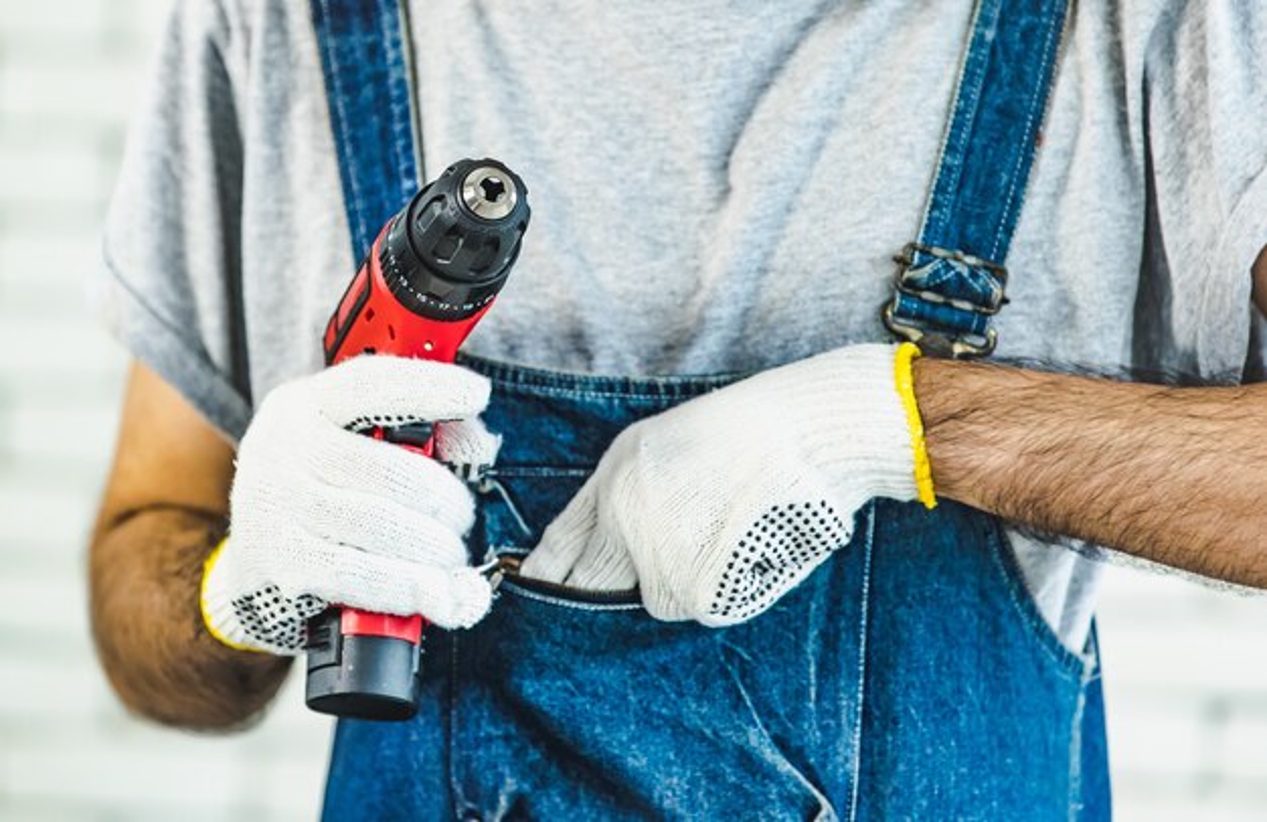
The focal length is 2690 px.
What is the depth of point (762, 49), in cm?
103.4
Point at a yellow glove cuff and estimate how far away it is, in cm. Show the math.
Location: (915, 422)
Opposite edges: (903, 343), (930, 509)
Size in pixels = sqrt((930 - 903)**2 + (509 - 343)**2) = 168 px
True size ~ 5.9 cm
Depth = focal length * true size / size in pixels = 2690 * 5.9 / 168 = 94.5 cm
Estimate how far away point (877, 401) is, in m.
0.943
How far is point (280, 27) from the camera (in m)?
1.074
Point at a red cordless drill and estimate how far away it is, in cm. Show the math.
Location: (430, 326)
Opposite edges: (345, 715), (462, 160)
Size in pixels = sqrt((462 - 345)**2 + (715 - 160)**2) = 567 px
True size ~ 19.1 cm
Depth = focal length * true size / size in pixels = 2690 * 19.1 / 567 = 90.6 cm
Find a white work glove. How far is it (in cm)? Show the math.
Location: (743, 486)
Opposite edges: (525, 576), (913, 401)
Size in pixels = sqrt((913 - 525)**2 + (576 - 401)**2) = 426 px
True size ~ 15.0 cm
Depth = focal length * true size / size in pixels = 2690 * 15.0 / 426 = 94.7 cm
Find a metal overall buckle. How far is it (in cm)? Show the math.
Location: (930, 296)
Opposite edges: (895, 276), (996, 337)
Size in pixels = sqrt((996 - 895)**2 + (337 - 276)**2) = 118 px
True size ~ 4.3 cm
Depth = focal length * true size / size in pixels = 2690 * 4.3 / 118 = 98.0 cm
